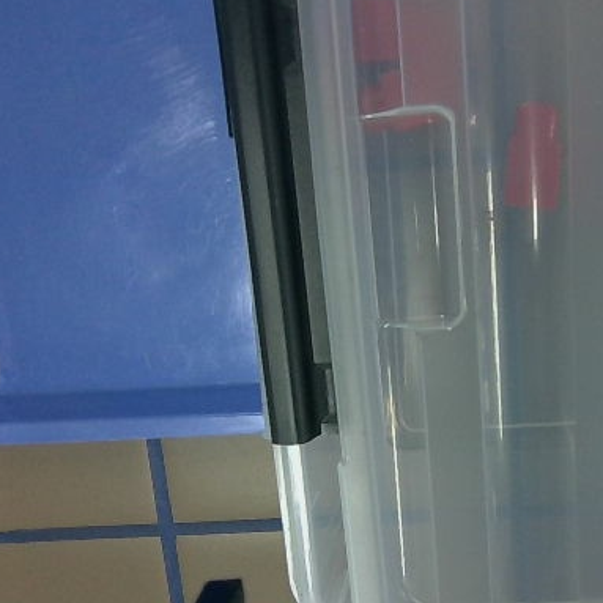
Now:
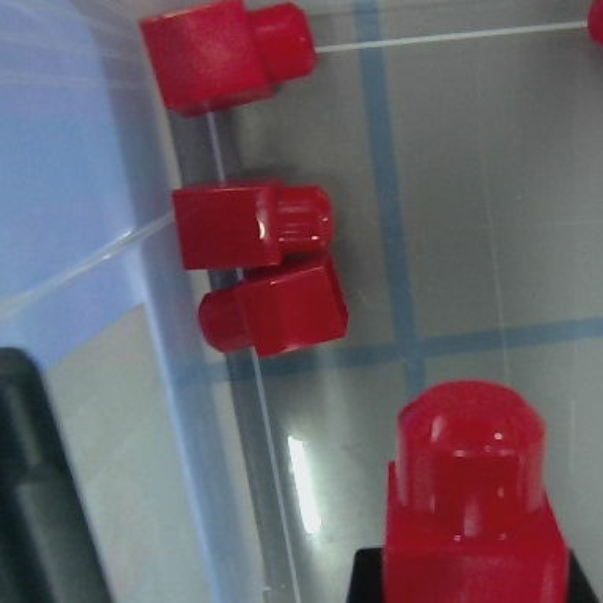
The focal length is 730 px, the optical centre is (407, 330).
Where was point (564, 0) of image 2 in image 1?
out of view
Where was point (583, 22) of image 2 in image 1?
out of view
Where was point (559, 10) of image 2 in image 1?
out of view
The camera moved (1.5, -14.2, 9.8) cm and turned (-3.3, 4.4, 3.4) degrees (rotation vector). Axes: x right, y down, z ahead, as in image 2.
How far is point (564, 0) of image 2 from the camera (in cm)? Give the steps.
Match in image 1: out of view, so can't triangulate
Depth by eye ≈ 29.5 cm
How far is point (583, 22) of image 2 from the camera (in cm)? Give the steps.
Match in image 1: out of view, so can't triangulate
Depth by eye ≈ 29.8 cm
